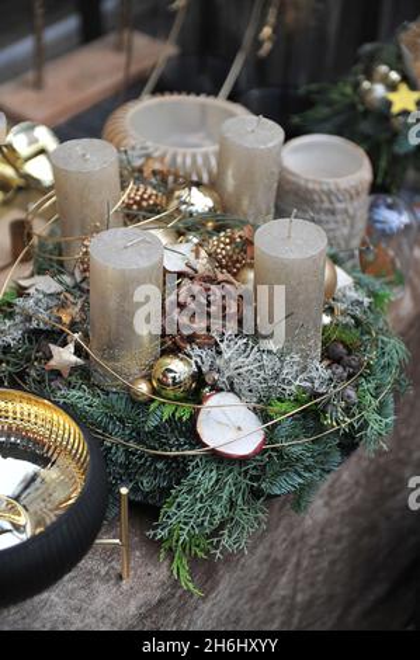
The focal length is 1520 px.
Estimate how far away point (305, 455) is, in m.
1.385
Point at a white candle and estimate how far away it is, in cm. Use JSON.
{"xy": [124, 302], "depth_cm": 134.1}
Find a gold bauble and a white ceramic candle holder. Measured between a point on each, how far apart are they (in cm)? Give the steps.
Gold bauble: pixel (195, 200), depth ≈ 152.0 cm
White ceramic candle holder: pixel (174, 129), depth ≈ 176.7 cm
Difference in the image plane ≈ 10.6 cm
Depth difference = 176.7 − 152.0 = 24.7 cm
Distance = √(difference in the image plane² + depth difference²) = √(10.6² + 24.7²) = 26.9 cm
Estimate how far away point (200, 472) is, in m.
1.350
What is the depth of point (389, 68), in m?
1.854
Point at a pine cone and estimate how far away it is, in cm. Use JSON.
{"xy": [228, 250], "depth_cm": 147.2}
